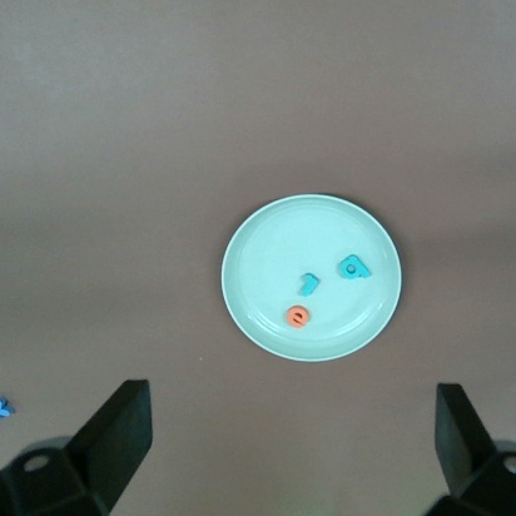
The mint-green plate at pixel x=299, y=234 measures 0.20 metres across.
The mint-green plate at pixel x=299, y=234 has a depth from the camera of 0.54 metres.
